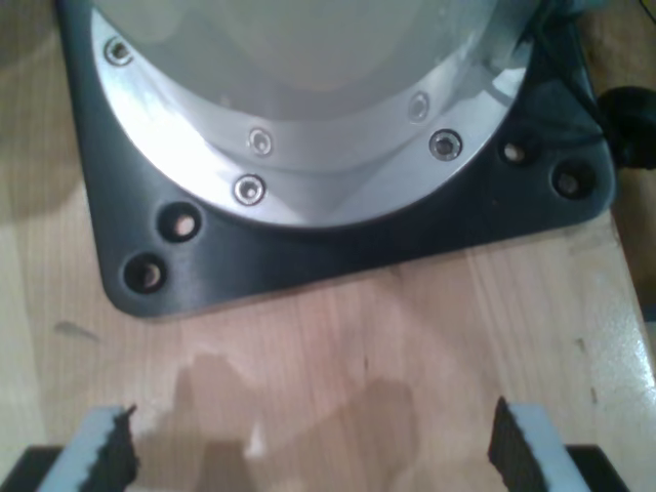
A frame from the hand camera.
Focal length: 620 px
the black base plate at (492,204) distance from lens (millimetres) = 177
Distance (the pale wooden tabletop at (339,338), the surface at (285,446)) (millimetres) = 33
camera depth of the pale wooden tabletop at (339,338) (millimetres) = 178
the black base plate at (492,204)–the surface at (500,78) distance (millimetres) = 34
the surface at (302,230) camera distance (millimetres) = 171
